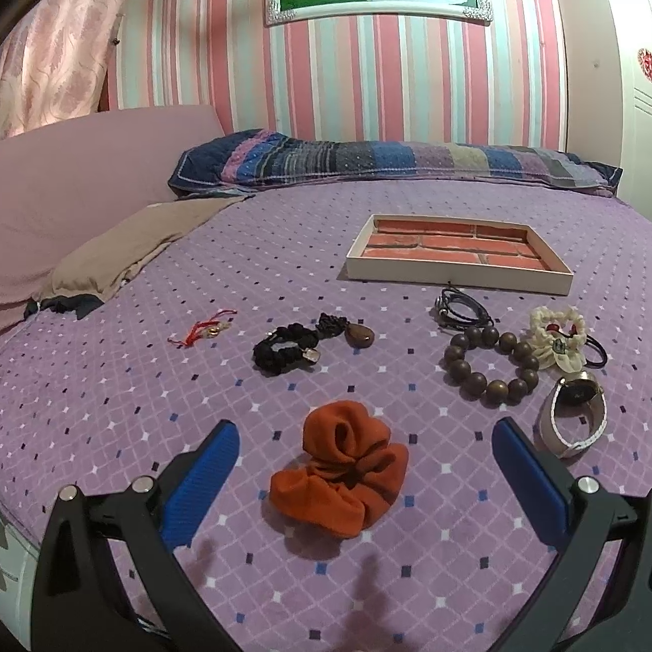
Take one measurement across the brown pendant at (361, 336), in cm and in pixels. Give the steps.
Actual span ≈ 3.3 cm
Edges: (345, 335), (375, 337)
Apparent span = √((375 - 345)² + (337 - 335)²) = 30 px
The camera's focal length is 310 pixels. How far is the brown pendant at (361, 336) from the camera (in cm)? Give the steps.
Depth = focal length × actual span / apparent span = 310 × 3.3 / 30 = 34.1 cm
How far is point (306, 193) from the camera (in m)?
0.99
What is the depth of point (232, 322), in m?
0.36
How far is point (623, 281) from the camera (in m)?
0.43
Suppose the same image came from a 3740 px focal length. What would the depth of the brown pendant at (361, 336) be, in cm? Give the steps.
Depth = focal length × actual span / apparent span = 3740 × 3.3 / 30 = 411.4 cm
